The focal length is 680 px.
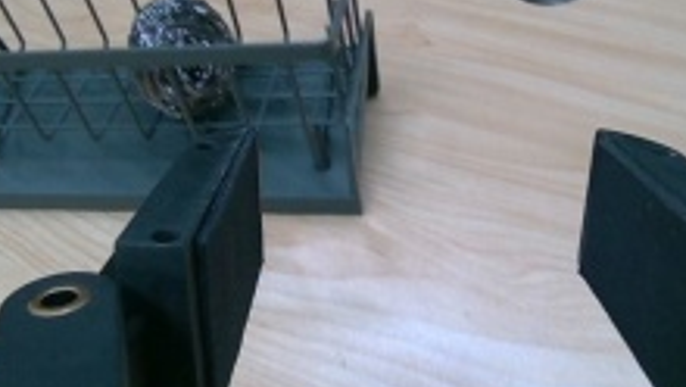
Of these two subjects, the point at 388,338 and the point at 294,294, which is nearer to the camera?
the point at 388,338

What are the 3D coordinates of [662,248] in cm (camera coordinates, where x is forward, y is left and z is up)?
(8.1, -3.9, -0.7)

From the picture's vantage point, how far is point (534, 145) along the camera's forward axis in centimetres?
35.2

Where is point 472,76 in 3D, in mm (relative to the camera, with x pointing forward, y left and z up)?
(396, -77, 69)

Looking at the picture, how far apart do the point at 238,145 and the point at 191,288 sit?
2.9 cm

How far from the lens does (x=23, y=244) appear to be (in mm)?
359

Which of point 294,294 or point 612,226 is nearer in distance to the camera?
point 612,226

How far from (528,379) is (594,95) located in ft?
0.576

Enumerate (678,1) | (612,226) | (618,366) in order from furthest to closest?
(678,1)
(618,366)
(612,226)

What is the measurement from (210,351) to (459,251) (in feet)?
0.814

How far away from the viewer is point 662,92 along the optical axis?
1.198 ft

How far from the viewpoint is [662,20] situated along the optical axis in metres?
0.406

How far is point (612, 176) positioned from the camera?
9.3 centimetres

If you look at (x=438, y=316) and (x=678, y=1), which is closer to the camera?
(x=438, y=316)

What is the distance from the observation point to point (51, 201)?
0.367 meters

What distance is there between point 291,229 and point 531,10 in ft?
0.723

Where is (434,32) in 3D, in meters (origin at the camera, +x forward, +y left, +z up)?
(0.429, -0.059, 0.103)

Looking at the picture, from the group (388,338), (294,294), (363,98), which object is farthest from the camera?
(363,98)

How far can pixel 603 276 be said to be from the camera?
9.7 cm

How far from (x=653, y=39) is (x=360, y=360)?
0.265 metres

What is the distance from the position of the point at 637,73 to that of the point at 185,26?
0.821 ft

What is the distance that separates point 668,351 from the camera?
0.081 metres

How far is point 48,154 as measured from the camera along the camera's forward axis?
1.222 ft
